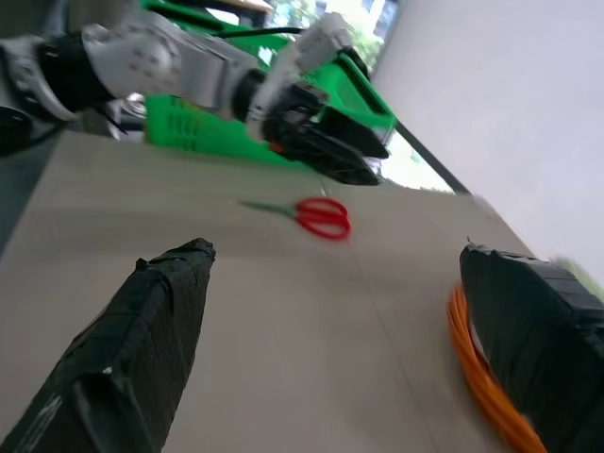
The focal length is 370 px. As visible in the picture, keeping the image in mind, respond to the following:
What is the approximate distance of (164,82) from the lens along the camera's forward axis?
31.5 cm

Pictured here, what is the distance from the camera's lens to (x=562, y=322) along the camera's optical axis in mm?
63

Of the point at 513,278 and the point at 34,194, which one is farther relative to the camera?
the point at 34,194

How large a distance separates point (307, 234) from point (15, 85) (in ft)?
1.02

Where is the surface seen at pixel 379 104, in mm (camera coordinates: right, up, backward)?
(127, 190, -579)

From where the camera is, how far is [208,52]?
0.31 meters

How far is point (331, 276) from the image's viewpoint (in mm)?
413

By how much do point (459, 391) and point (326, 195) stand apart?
0.29 meters

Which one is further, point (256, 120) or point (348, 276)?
point (348, 276)

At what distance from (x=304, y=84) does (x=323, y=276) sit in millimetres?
200

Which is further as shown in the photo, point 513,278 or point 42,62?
point 42,62

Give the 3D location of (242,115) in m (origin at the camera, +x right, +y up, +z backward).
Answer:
(-0.050, 0.099, -0.333)

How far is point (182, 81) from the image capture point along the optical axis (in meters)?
0.32

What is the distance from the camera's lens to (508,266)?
80 millimetres

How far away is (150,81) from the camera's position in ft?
1.02

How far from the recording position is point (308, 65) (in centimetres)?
31.7

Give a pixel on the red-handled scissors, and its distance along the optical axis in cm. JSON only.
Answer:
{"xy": [316, 215], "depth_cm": 48.4}

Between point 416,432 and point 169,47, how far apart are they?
1.233 ft
